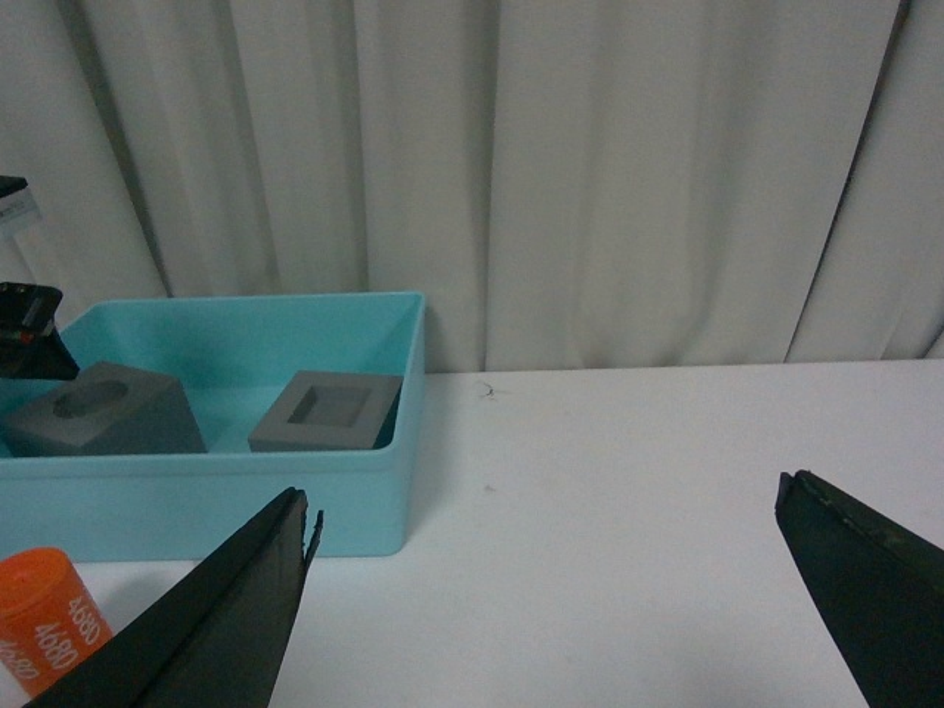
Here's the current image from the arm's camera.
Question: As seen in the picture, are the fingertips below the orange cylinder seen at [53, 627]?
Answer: No.

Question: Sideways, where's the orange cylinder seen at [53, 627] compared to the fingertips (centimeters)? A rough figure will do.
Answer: 23 centimetres left.

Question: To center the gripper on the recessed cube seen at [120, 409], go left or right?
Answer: Left.

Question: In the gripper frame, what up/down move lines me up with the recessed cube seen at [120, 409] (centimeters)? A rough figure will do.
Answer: 18 centimetres down.

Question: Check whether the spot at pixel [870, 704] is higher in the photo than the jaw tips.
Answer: No.

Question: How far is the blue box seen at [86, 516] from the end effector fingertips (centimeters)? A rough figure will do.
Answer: 40 centimetres.

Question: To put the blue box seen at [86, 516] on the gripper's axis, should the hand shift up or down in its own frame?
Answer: Down.

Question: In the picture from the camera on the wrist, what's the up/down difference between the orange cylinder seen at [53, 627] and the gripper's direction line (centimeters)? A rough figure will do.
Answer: 20 centimetres down.

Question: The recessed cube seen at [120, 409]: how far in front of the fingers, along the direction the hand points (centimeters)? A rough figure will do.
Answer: 28 centimetres.

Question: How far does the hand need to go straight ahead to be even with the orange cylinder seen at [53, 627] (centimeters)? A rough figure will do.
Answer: 12 centimetres.

